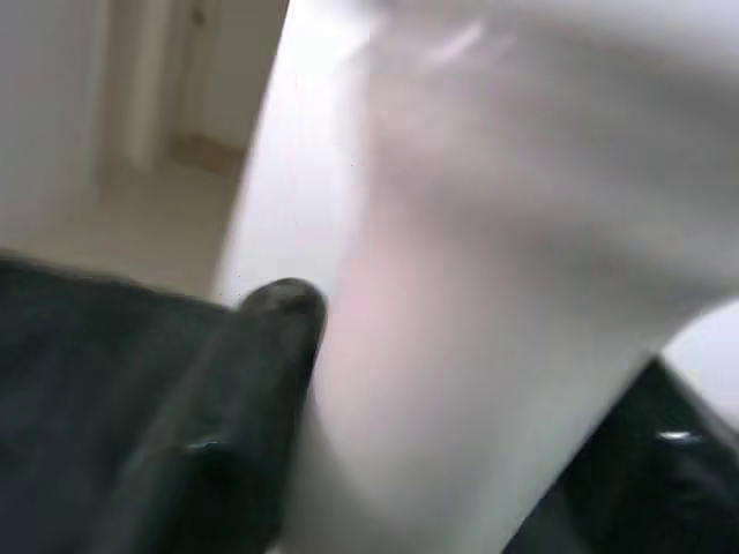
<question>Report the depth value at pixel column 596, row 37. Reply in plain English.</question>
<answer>In camera coordinates, pixel column 596, row 37 has a depth of 45 mm.</answer>
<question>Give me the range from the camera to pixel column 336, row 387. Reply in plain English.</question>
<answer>From where the picture was taken, pixel column 336, row 387 is about 61 mm away.</answer>
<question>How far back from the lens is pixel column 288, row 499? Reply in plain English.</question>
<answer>In camera coordinates, pixel column 288, row 499 has a depth of 65 mm.</answer>
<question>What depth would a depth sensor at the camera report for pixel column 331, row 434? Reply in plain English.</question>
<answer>Seen from the camera, pixel column 331, row 434 lies at a depth of 61 mm.</answer>
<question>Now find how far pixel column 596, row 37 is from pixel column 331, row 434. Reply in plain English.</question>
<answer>The vector from pixel column 331, row 434 to pixel column 596, row 37 has a length of 54 mm.</answer>
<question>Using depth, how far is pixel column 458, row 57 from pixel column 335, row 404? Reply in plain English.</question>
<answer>The distance separating pixel column 458, row 57 and pixel column 335, row 404 is roughly 43 mm.</answer>
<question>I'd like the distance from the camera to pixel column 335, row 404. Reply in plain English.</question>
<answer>From where the picture was taken, pixel column 335, row 404 is about 61 mm away.</answer>
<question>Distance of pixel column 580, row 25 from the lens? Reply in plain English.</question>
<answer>In this image, the depth of pixel column 580, row 25 is roughly 45 mm.</answer>
